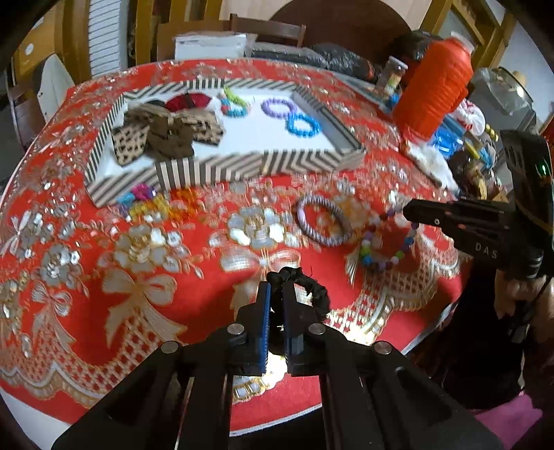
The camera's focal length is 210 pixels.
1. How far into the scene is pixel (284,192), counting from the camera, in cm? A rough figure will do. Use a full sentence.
In this image, the depth of pixel (284,192) is roughly 23 cm.
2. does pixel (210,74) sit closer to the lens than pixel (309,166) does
no
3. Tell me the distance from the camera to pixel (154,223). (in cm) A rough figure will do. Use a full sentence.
The z-distance from the camera to pixel (154,223) is 17 cm.
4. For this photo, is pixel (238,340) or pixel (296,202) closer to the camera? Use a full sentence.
Of pixel (238,340) and pixel (296,202), the lower depth value goes to pixel (238,340).
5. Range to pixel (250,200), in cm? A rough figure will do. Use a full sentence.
The scene depth at pixel (250,200) is 21 cm.
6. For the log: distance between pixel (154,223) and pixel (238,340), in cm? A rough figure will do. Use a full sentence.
The 3D distance between pixel (154,223) and pixel (238,340) comes to 15 cm.
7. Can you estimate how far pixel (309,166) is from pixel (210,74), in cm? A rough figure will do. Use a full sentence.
Pixel (210,74) and pixel (309,166) sit about 39 cm from each other.
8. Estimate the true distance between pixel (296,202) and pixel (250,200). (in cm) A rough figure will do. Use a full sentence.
The estimated distance from pixel (250,200) to pixel (296,202) is 5 cm.
